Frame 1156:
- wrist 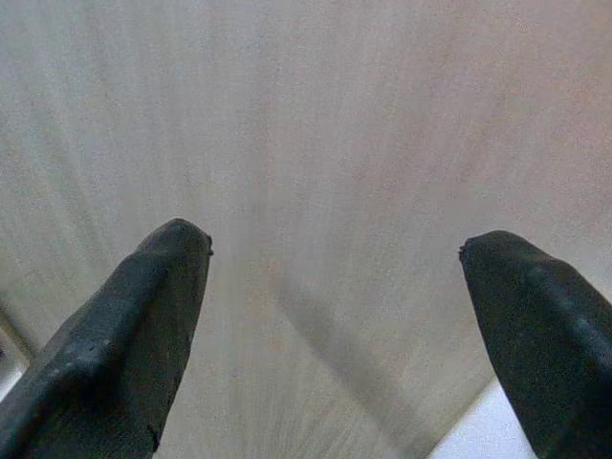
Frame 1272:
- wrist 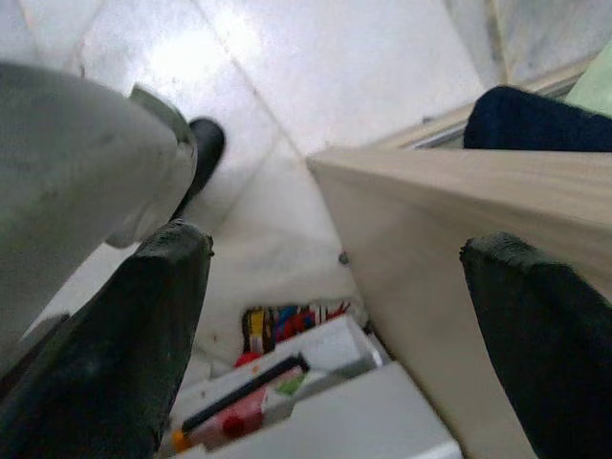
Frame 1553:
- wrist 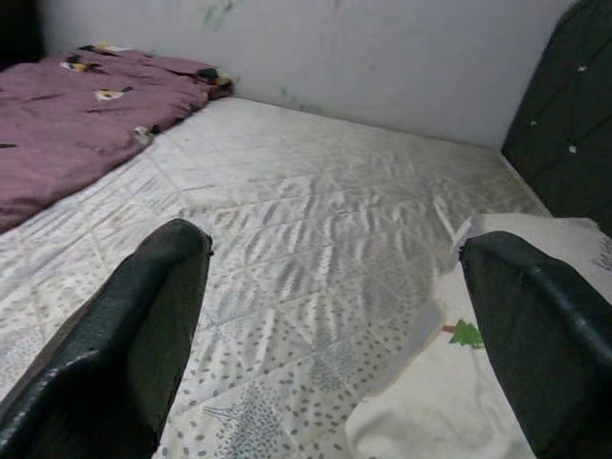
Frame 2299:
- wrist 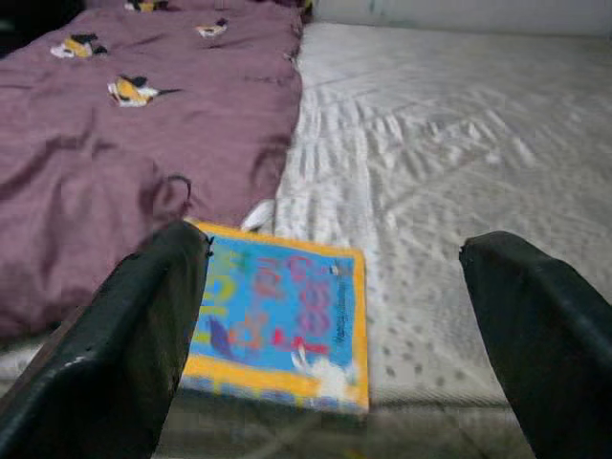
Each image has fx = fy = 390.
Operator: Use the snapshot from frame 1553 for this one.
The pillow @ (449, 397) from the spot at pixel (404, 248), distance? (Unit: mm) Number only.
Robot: 451
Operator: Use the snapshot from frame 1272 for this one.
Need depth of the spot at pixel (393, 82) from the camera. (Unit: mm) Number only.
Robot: 610
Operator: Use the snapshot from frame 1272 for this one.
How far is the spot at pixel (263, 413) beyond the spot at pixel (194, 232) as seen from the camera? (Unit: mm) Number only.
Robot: 448
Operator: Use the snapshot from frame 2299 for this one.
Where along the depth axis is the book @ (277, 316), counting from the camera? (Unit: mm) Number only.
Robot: 325
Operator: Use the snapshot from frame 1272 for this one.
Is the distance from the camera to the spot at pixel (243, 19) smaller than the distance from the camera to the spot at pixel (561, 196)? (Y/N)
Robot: N
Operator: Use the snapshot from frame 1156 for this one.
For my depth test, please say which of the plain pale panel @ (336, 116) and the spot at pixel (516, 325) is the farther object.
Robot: plain pale panel @ (336, 116)
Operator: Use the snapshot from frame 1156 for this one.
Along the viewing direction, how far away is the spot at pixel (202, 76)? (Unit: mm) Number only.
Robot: 184
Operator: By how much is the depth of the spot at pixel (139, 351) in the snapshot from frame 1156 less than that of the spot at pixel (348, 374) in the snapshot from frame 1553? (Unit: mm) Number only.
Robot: 461
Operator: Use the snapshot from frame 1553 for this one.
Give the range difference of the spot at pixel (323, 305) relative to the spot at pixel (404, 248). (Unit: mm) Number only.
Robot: -185
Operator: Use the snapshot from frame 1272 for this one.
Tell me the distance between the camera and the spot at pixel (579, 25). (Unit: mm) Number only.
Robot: 627
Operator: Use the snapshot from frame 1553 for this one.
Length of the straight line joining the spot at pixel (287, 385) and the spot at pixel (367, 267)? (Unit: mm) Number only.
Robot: 306
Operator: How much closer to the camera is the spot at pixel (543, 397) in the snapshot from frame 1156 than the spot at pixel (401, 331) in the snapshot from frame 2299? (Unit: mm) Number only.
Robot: 266
